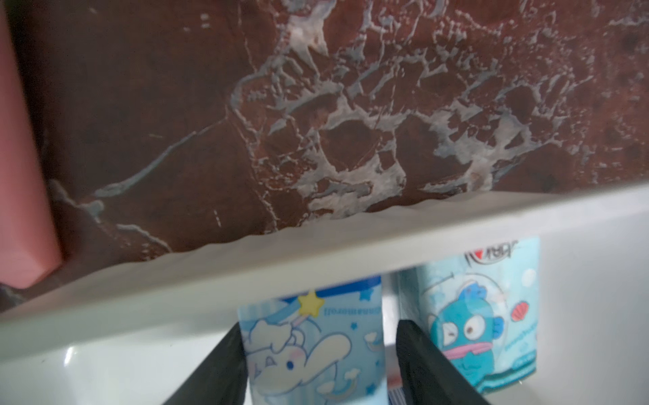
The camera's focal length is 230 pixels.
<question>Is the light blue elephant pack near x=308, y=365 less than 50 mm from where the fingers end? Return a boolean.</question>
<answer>True</answer>
